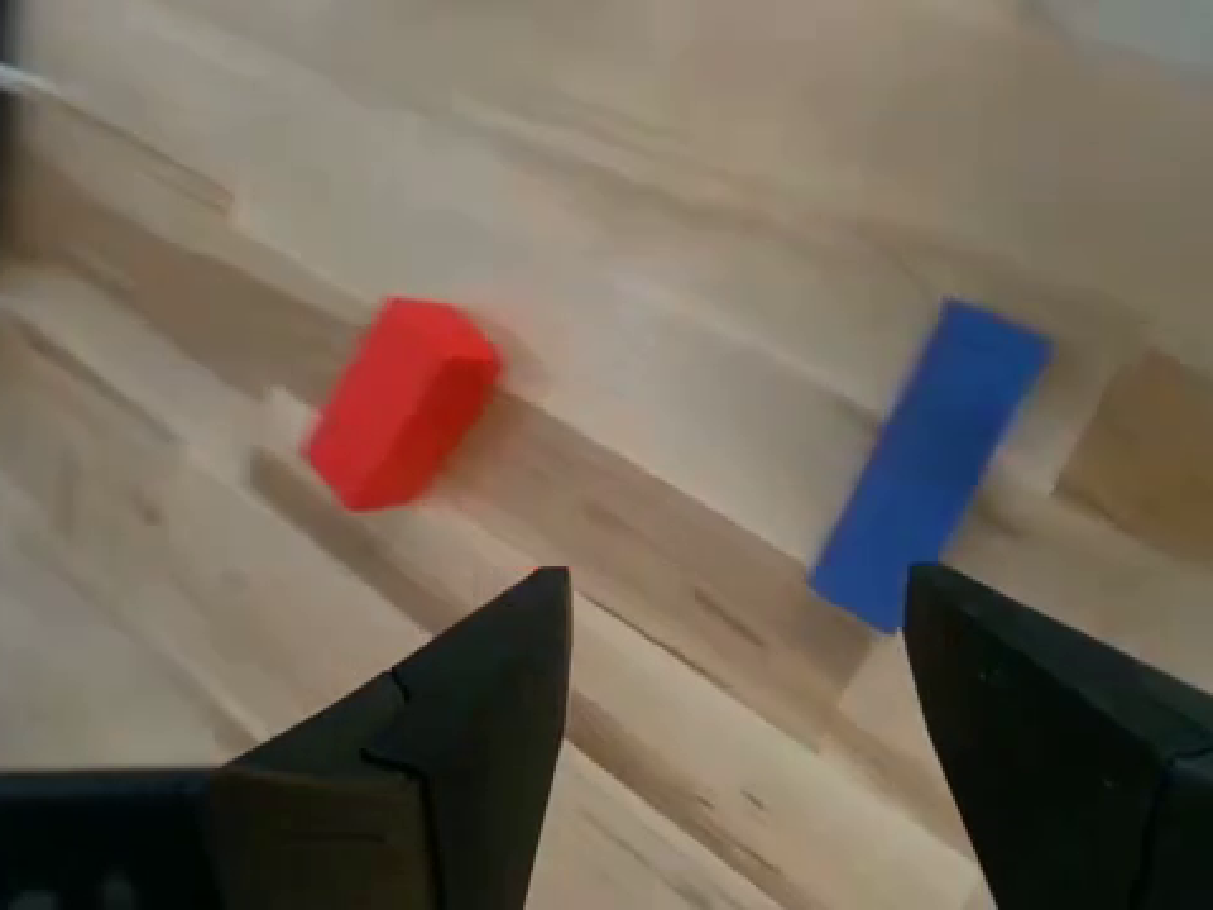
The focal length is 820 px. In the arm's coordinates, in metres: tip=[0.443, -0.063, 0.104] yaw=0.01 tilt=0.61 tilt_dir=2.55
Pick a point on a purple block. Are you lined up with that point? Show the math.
Purple block: pixel (933, 466)
Going straight down, the gripper lands at: (911, 527)
Offset right in the picture ≈ 0.004 m
Offset up in the picture ≈ 0.015 m
Picture right, in the arm's axes = (cos(yaw), sin(yaw)) = (cos(0.01), sin(0.01)) = (1.000, 0.010)
Picture up, in the arm's axes = (-sin(yaw), cos(yaw)) = (-0.010, 1.000)
Move = offset right × picture right + offset up × picture up = 0.004 × (1.000, 0.010) + 0.015 × (-0.010, 1.000) = (0.004, 0.015) m
Target = tip + move = (0.443, -0.063) + (0.004, 0.015) = (0.447, -0.048) m
Distance to move = √(0.004² + 0.015²) = 0.016 m
Lined up (within 0.02 m)? 0.016 < 0.02, so yes
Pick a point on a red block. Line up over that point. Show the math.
Red block: pixel (405, 400)
Going straight down, the gripper lands at: (911, 527)
Offset right in the picture ≈ -0.138 m
Offset up in the picture ≈ 0.031 m
Picture right, in the arm's axes = (cos(yaw), sin(yaw)) = (cos(0.01), sin(0.01)) = (1.000, 0.010)
Picture up, in the arm's axes = (-sin(yaw), cos(yaw)) = (-0.010, 1.000)
Move = offset right × picture right + offset up × picture up = -0.138 × (1.000, 0.010) + 0.031 × (-0.010, 1.000) = (-0.138, 0.030) m
Target = tip + move = (0.443, -0.063) + (-0.138, 0.030) = (0.305, -0.033) m
Distance to move = √((-0.138)² + 0.030²) = 0.141 m
Lined up before the move (within 0.02 m)? 0.141 ≥ 0.02, so no
